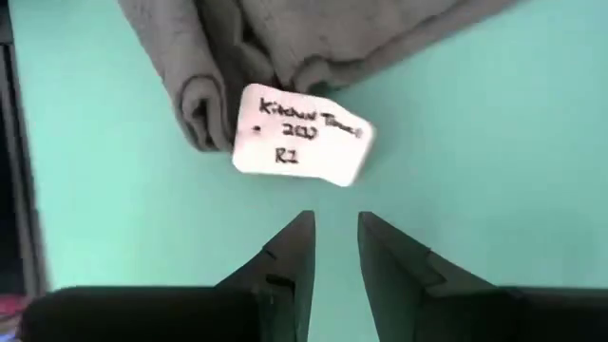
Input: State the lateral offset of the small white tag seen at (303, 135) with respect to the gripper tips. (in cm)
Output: 1.2 centimeters to the left.
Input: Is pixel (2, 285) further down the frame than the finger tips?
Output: Yes.
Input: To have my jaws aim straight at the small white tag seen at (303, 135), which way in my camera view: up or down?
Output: Up.
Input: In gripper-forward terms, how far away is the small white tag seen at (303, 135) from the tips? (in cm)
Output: 3.0 centimeters.
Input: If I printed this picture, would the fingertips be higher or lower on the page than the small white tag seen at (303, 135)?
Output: Lower.
